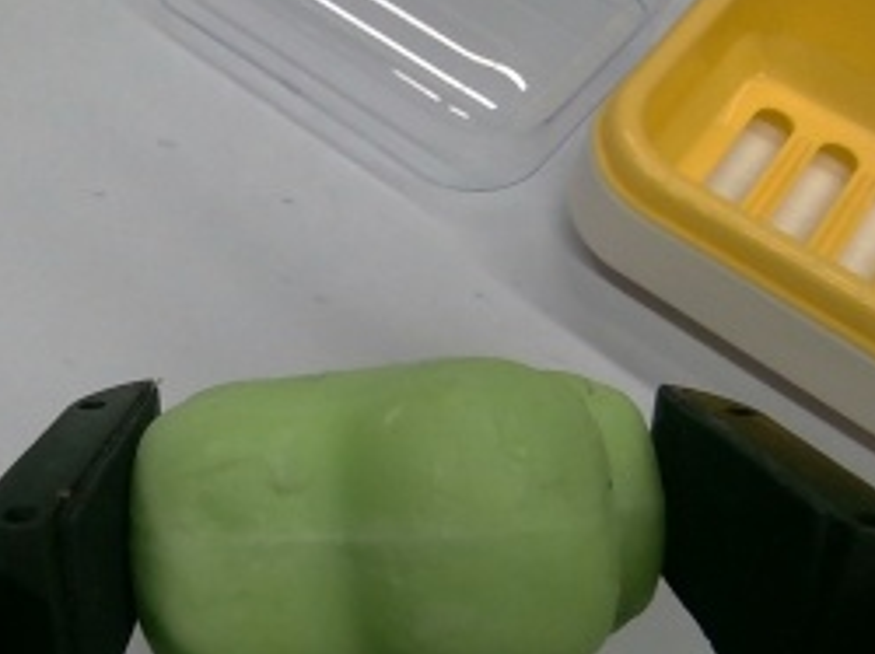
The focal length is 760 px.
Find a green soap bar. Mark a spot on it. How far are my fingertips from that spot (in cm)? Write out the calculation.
Where the fingertips would meet: pixel (398, 449), depth: about 11.2 cm
Green soap bar: pixel (397, 522), depth: about 7.1 cm
Ahead = object depth - fingertip depth = 7.1 - 11.2 = -4.1 cm
Right of the fingertips: about -0.3 cm
Down from the fingertips: about 0.4 cm
Total distance = sqrt(ahead^2 + right^2 + down^2) = sqrt((-4.1)^2 + (-0.3)^2 + 0.4^2) = 4.1 cm
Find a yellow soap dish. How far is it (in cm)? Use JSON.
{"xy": [827, 183], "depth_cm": 18.5}
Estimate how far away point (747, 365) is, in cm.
17.4
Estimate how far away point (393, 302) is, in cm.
18.0
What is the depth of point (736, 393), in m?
0.172
